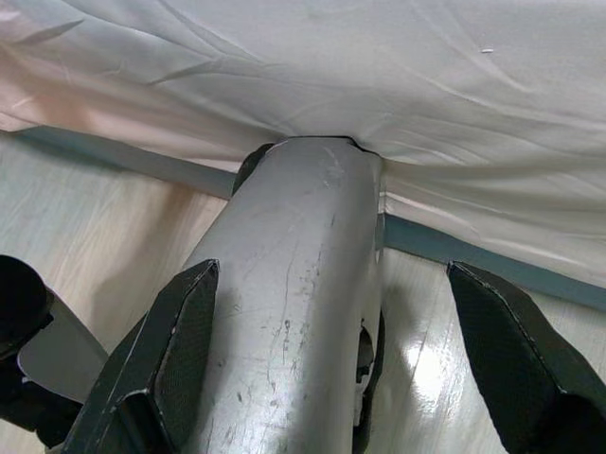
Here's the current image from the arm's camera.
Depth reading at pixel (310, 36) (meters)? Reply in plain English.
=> Roughly 0.139 m.
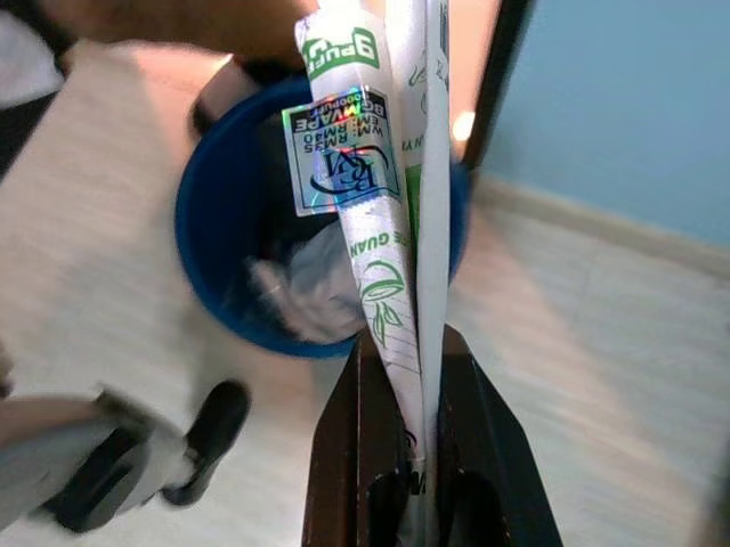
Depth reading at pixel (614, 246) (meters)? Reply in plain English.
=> Roughly 0.715 m.
